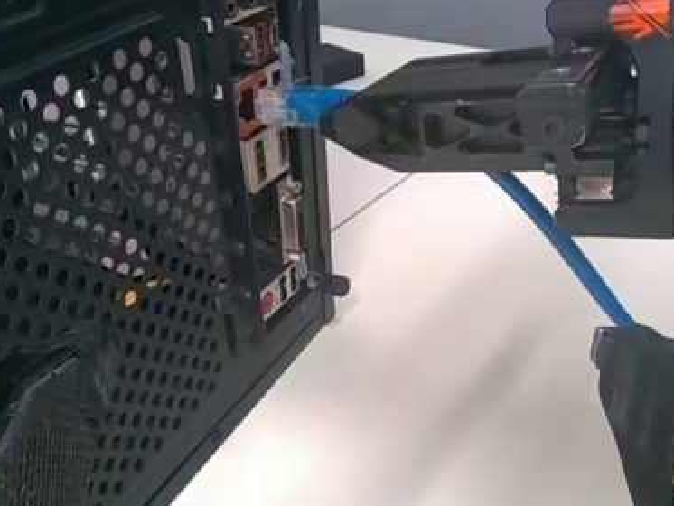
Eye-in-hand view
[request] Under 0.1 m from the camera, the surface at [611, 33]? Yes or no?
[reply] no
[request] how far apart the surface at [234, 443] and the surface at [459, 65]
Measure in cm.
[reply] About 17 cm apart.
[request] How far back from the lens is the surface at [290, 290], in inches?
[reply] Maybe 12 in.
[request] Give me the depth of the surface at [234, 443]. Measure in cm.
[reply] Depth: 28 cm.
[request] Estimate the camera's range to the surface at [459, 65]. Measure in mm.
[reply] Looks like 198 mm.
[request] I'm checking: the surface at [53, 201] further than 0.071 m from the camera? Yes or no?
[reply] yes
